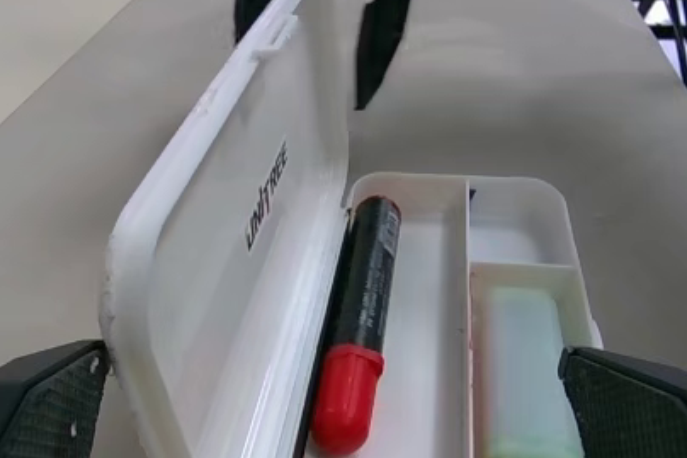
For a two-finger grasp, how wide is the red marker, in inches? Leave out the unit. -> 0.6
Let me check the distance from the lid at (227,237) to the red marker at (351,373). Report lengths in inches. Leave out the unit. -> 2.3
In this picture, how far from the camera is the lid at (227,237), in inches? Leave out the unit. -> 5.9
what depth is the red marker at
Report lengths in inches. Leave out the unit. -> 7.4
